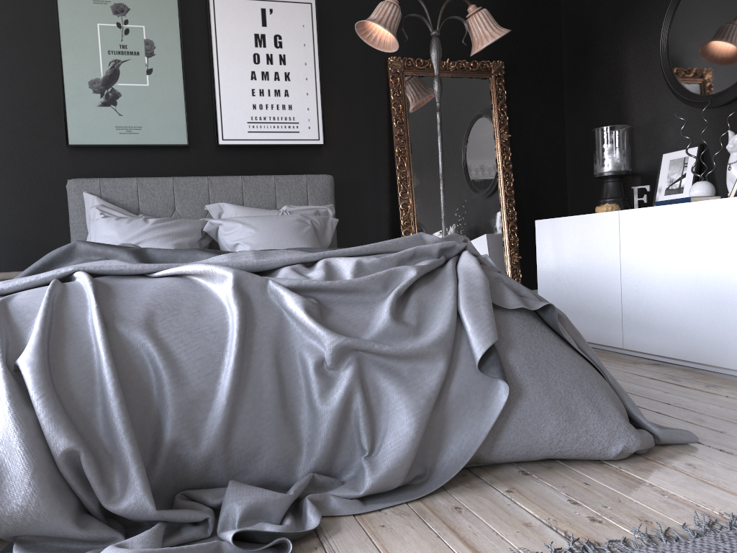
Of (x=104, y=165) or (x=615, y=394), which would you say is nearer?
(x=615, y=394)

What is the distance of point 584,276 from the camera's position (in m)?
4.21

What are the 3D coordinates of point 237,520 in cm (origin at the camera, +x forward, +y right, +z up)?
(161, -33, -58)

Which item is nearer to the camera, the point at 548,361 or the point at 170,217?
the point at 548,361

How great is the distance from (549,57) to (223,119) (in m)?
2.75

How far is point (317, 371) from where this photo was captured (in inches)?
75.1

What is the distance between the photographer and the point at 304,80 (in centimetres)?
466

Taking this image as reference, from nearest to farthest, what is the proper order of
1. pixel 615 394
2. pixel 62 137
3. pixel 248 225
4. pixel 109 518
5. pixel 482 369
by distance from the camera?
pixel 109 518 → pixel 482 369 → pixel 615 394 → pixel 248 225 → pixel 62 137

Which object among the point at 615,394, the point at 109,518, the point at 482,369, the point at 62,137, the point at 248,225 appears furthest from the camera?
the point at 62,137

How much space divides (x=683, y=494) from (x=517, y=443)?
47 cm

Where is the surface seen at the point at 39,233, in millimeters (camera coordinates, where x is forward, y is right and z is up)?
(4233, -2184, 369)

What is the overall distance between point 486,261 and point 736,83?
237 cm

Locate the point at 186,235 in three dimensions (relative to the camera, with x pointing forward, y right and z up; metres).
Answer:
(3.91, -1.12, 0.33)

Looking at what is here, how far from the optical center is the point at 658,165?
4403 mm

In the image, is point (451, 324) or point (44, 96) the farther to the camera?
point (44, 96)

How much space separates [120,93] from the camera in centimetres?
430

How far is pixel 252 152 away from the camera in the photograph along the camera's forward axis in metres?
4.62

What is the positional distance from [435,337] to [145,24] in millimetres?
3501

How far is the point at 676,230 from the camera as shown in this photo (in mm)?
3422

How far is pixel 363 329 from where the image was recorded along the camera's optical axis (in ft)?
6.62

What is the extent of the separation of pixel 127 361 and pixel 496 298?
1218 millimetres

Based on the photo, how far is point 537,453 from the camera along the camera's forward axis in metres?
2.01

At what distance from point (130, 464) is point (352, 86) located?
3814 mm
